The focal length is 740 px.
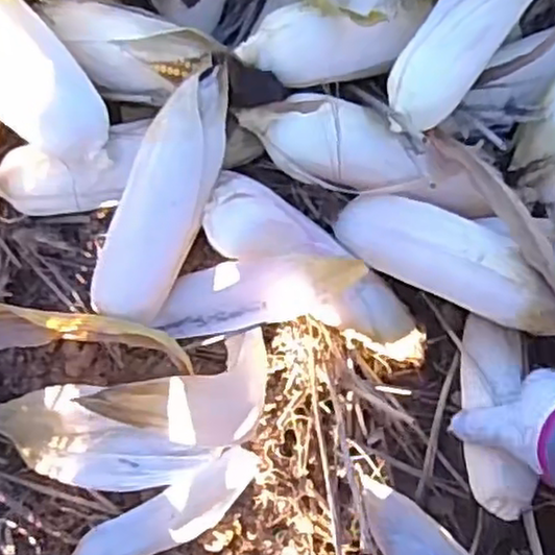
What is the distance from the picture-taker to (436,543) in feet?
1.888

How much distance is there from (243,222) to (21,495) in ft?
0.956

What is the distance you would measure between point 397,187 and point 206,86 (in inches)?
6.96

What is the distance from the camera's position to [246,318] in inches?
23.54

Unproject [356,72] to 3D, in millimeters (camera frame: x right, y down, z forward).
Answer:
(61, -158, 585)

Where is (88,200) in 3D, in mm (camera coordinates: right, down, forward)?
(-147, -59, 598)

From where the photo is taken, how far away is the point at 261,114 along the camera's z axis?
1.927 ft

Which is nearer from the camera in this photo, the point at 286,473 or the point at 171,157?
the point at 171,157

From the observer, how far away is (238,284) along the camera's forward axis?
1.953 feet

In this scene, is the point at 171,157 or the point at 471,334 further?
the point at 471,334

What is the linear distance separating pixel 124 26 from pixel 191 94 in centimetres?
9.1

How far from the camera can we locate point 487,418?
1.729ft

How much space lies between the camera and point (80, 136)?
0.575 m

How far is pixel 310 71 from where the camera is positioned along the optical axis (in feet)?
1.898

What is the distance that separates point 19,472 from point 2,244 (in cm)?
18.9

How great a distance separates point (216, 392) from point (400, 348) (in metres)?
0.172

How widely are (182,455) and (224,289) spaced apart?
0.443 feet

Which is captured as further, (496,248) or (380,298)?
(380,298)

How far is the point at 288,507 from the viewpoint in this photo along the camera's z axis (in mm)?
597

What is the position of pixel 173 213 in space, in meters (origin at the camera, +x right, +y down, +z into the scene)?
(-0.076, -0.047, 0.557)

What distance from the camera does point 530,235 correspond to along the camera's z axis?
530mm
